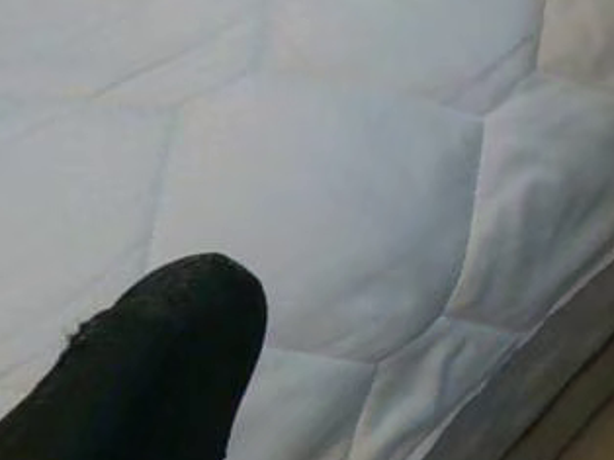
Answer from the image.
the depth at the spot at <360, 384>?
Answer:
about 307mm
Estimate how far the spot at <579, 179> lies from the spot at <130, 443> in the physical scene.
Answer:
about 295mm
Camera distance of the spot at <548, 290>?
Answer:
about 345mm
